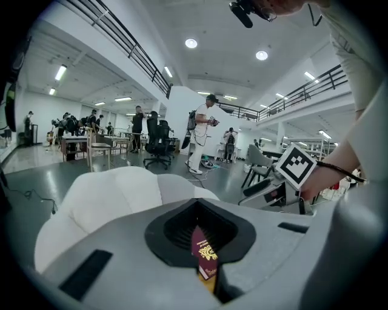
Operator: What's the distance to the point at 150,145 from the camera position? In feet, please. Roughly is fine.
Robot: 6
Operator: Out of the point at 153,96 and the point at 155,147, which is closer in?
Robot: point at 155,147
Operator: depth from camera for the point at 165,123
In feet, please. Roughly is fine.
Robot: 8
